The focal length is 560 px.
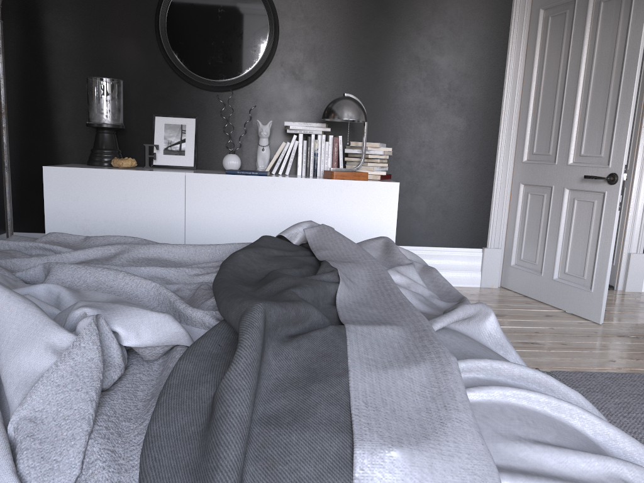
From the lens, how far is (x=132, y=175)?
373 cm

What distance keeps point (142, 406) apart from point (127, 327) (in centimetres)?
18

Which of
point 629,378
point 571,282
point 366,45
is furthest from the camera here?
point 366,45

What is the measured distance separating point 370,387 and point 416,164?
3.82 m

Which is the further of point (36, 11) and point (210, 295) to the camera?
point (36, 11)

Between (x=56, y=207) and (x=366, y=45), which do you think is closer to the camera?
(x=56, y=207)

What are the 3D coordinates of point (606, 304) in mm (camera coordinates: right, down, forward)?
(2230, 408, 4369)

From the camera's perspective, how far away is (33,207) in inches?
171

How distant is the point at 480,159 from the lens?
458cm

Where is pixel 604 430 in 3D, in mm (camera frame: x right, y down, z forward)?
(516, 325, 1020)

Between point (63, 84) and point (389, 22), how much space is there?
2.53m

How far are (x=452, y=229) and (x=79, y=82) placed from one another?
3154 millimetres

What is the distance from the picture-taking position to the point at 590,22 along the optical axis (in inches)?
152

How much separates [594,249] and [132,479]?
378 centimetres

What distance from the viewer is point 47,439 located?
796 mm

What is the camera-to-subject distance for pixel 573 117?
3.99 metres

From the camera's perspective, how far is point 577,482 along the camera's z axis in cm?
83

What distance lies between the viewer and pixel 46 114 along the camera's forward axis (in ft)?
13.9

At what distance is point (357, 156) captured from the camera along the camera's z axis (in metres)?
4.21

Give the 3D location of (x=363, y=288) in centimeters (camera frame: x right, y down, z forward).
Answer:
(12, 10, 164)

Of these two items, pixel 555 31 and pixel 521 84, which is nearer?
pixel 555 31

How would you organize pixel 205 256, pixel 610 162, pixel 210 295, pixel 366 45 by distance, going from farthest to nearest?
pixel 366 45 > pixel 610 162 > pixel 205 256 > pixel 210 295

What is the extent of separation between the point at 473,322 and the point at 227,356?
2.52 ft
